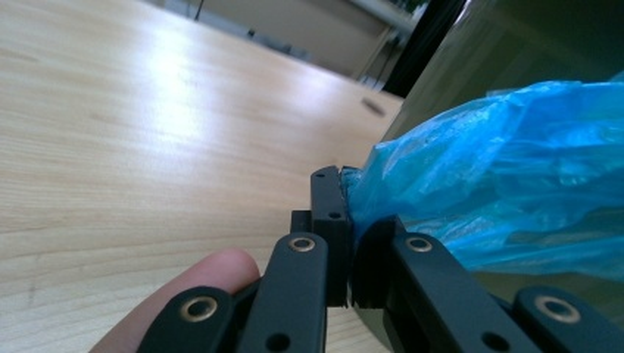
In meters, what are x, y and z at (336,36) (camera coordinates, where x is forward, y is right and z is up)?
(1.799, 0.141, 0.795)

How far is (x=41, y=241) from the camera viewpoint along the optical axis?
145 millimetres

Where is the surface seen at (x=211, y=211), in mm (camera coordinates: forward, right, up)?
(208, -65, -22)

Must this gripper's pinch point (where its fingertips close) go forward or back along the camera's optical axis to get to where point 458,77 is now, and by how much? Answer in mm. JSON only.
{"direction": "forward", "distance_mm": 33}

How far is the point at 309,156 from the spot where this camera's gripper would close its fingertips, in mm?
208

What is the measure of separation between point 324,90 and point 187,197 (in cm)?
32.5

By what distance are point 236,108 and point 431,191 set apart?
0.884 ft

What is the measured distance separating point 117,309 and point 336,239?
0.120m

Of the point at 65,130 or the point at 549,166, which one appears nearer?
the point at 549,166

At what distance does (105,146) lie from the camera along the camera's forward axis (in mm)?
203

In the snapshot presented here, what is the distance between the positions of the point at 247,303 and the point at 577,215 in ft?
0.283

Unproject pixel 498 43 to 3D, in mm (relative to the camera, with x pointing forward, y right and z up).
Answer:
(131, 77, 55)

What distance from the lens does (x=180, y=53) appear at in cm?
34.1

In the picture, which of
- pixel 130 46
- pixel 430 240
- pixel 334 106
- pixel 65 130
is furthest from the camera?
pixel 334 106

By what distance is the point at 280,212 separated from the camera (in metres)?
0.239

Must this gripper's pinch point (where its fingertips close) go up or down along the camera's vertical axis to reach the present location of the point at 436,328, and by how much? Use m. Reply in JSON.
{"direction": "down", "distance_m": 0.019}

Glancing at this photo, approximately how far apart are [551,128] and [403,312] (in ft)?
0.186

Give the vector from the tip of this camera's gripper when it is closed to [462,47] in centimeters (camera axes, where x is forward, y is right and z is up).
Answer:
(3.3, 6.0, 6.7)

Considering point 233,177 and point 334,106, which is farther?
point 334,106

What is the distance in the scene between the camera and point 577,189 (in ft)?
0.260

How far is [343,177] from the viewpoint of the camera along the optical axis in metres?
0.106

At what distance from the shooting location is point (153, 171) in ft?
0.681

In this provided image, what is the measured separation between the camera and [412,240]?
0.072 meters

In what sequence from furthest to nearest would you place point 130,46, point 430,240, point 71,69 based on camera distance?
point 130,46, point 71,69, point 430,240

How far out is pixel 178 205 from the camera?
199 millimetres
